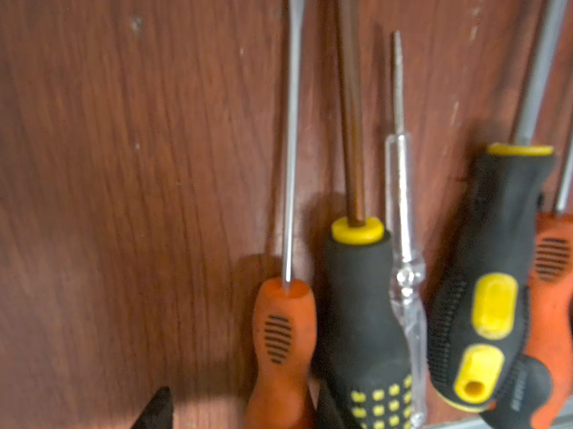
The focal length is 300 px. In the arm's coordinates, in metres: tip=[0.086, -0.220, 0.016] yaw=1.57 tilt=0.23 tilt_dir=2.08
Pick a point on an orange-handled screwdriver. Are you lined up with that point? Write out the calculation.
Orange-handled screwdriver: at (280, 345)
Spot straight below the gripper: (237, 369)
Gap right in the picture ≈ 0.011 m
Gap up in the picture ≈ 0.018 m
Picture right, in the arm's axes = (cos(yaw), sin(yaw)) = (cos(1.57), sin(1.57)) = (0.001, 1.000)
Picture up, in the arm's axes = (-sin(yaw), cos(yaw)) = (-1.000, 0.001)
Move = gap right × picture right + gap up × picture up = 0.011 × (0.001, 1.000) + 0.018 × (-1.000, 0.001) = (-0.018, 0.011) m
New position = tip + move = (0.086, -0.220) + (-0.018, 0.011) = (0.068, -0.209) m
Distance to move = √((-0.018)² + 0.011²) = 0.021 m
Lined up (within 0.02 m)? 0.021 ≥ 0.02, so no
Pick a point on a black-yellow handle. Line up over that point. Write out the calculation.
Black-yellow handle: at (363, 322)
Spot straight below the gripper: (237, 369)
Gap right in the picture ≈ 0.034 m
Gap up in the picture ≈ 0.027 m
Picture right, in the arm's axes = (cos(yaw), sin(yaw)) = (cos(1.57), sin(1.57)) = (0.001, 1.000)
Picture up, in the arm's axes = (-sin(yaw), cos(yaw)) = (-1.000, 0.001)
Move = gap right × picture right + gap up × picture up = 0.034 × (0.001, 1.000) + 0.027 × (-1.000, 0.001) = (-0.027, 0.034) m
New position = tip + move = (0.086, -0.220) + (-0.027, 0.034) = (0.059, -0.186) m
Distance to move = √((-0.027)² + 0.034²) = 0.043 m
Already lined up (within 0.02 m)? 0.043 ≥ 0.02, so no
